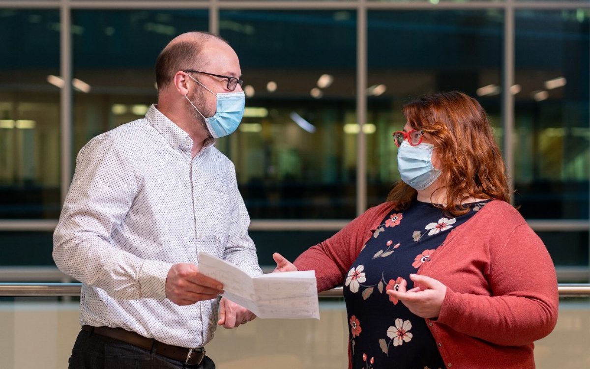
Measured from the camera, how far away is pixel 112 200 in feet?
6.35

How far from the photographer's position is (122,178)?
1.97 m

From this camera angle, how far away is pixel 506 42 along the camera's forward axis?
7.32m

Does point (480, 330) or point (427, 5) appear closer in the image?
point (480, 330)

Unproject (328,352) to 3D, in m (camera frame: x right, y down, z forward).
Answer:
(0.15, 0.75, 2.93)

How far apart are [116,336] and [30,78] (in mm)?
6452

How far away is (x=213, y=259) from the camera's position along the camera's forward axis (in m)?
1.73

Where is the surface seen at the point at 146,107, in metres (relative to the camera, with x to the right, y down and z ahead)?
(-1.75, -0.91, 7.71)

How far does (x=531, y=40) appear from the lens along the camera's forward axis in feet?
25.1

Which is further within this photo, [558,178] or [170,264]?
[558,178]

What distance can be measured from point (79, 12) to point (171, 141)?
19.5 ft

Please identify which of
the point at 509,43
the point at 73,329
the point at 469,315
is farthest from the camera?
the point at 509,43

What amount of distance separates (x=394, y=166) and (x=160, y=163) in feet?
18.6

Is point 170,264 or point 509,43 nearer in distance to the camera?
point 170,264

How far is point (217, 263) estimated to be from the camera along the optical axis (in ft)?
5.72

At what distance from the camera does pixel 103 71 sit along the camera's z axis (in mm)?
7668

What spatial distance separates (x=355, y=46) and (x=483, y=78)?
1511 millimetres

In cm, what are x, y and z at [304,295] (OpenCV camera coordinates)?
(3, 30, 180)

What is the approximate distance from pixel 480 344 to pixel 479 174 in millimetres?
534

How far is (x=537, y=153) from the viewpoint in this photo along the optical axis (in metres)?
7.86

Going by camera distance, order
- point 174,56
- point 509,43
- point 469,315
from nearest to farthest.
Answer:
1. point 469,315
2. point 174,56
3. point 509,43

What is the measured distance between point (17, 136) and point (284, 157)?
320 centimetres
